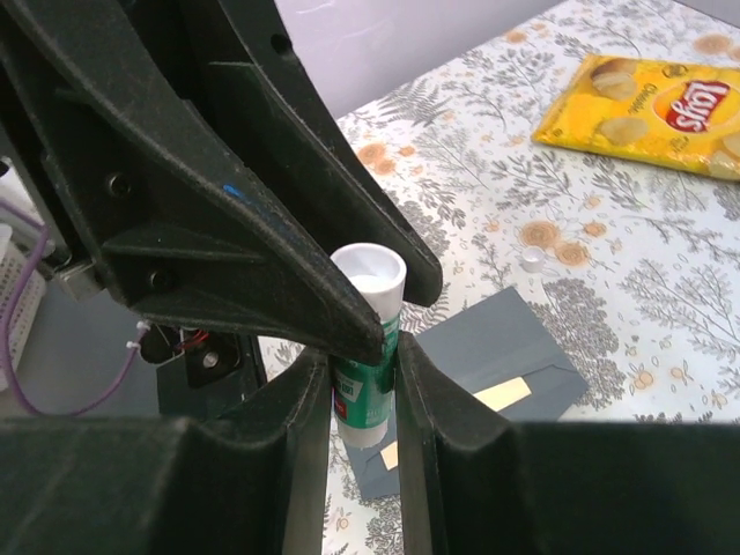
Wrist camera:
Q1. Verify: the point at (283, 463) has smaller depth from the camera than the point at (103, 327).
A1. Yes.

Q2. Verify: the point at (340, 198) has smaller depth from the camera than the point at (535, 231).
A2. Yes.

Q3. Depth reading at the point at (226, 283)?
A3. 12.4 cm.

Q4. What is the Euclidean distance between the point at (90, 237) and the point at (283, 463)?
A4. 9.4 cm.

Q5. Along the viewing direction, how far away is the point at (90, 237)?
A5. 12.0 cm.

Q6. I'd like to know the distance between the point at (535, 231) and the point at (137, 212).
A6. 44.5 cm.

Q7. How far off is the point at (103, 327) from the point at (340, 198)?
A7. 62.6 cm.

